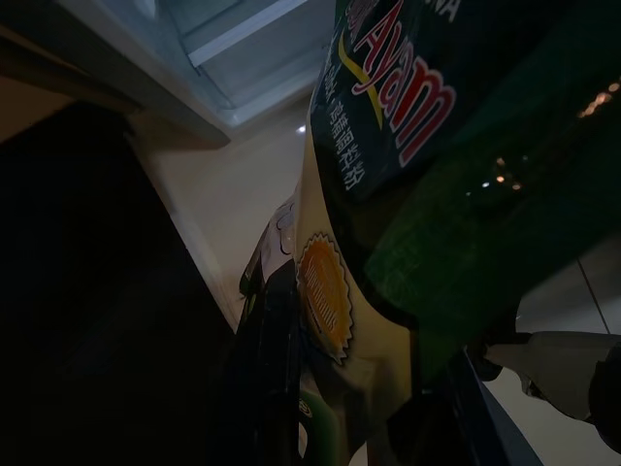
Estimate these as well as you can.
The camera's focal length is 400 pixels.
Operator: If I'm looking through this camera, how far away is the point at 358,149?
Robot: 69 millimetres.
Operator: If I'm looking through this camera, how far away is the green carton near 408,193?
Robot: 64 millimetres.
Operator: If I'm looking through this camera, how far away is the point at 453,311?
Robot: 60 millimetres.
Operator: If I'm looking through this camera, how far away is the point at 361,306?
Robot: 66 millimetres.
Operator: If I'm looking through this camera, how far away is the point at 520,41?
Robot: 50 millimetres.
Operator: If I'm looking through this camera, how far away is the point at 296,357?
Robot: 67 millimetres.
